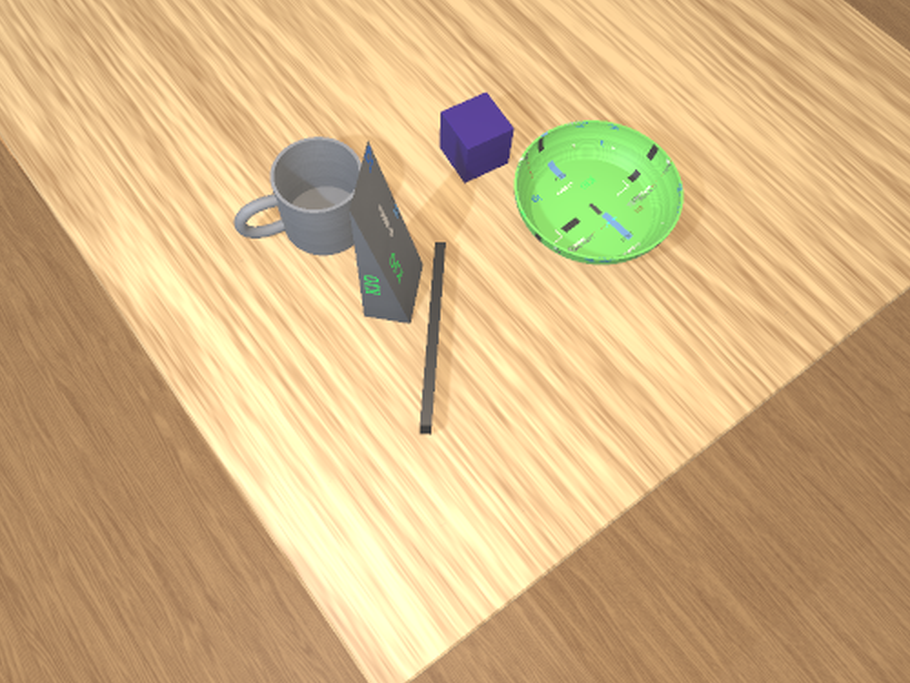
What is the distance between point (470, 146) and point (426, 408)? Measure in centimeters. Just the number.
22.7
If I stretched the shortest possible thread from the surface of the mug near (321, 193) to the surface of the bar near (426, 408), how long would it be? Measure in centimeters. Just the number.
6.4
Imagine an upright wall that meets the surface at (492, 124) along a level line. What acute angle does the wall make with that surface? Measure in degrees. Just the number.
89
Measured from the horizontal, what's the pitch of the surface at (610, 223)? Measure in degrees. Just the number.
0
